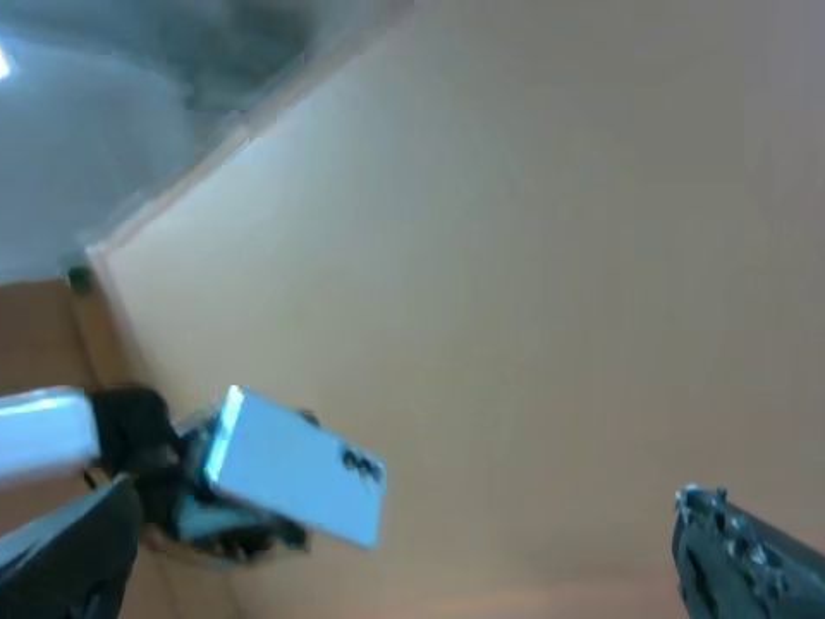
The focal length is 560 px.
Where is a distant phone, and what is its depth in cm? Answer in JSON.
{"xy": [294, 468], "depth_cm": 39.7}
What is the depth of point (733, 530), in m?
0.079
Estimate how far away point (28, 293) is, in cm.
104.0
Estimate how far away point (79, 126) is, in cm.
204.3
